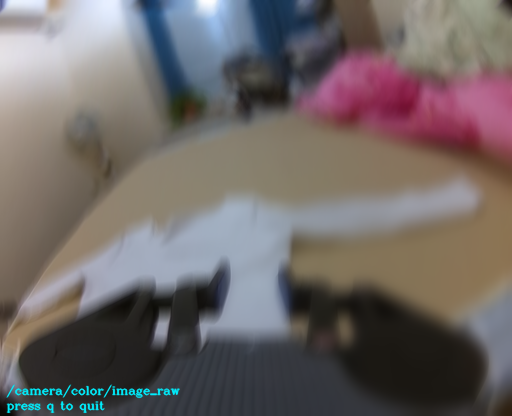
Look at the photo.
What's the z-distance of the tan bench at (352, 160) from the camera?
The distance from the camera to the tan bench at (352, 160) is 73 cm.
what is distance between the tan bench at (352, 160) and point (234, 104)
The direct distance between the tan bench at (352, 160) and point (234, 104) works out to 174 cm.
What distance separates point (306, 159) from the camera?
Point (306, 159) appears at a camera distance of 82 cm.
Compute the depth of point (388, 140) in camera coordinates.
Point (388, 140) lies at roughly 80 cm from the camera.
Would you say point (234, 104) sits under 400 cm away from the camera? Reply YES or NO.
YES
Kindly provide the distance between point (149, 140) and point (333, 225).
The vector from point (149, 140) to point (333, 225) has a length of 231 cm.
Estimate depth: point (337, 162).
Point (337, 162) appears at a camera distance of 74 cm.
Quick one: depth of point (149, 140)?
From where the picture was taken, point (149, 140) is about 223 cm away.
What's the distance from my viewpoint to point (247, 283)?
From the lens, point (247, 283) is about 40 cm away.
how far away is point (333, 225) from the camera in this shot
Along the camera's viewing axis, point (333, 225) is 44 cm out.
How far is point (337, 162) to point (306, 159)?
The vector from point (337, 162) to point (306, 159) has a length of 12 cm.
